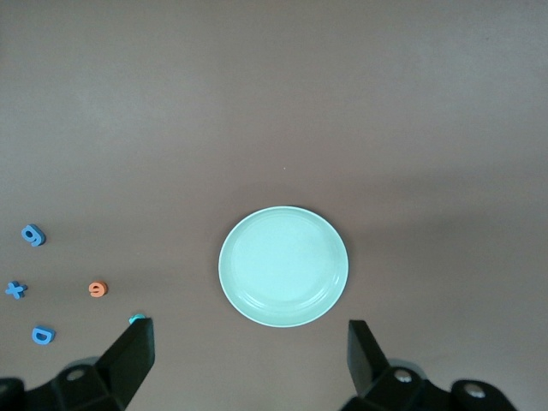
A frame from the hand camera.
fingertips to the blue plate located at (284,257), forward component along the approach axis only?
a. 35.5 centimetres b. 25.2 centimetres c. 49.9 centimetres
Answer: a
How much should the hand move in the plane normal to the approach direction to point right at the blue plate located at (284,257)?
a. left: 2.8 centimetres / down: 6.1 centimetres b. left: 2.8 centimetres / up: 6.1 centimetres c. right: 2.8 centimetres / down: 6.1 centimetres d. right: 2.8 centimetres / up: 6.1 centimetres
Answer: c
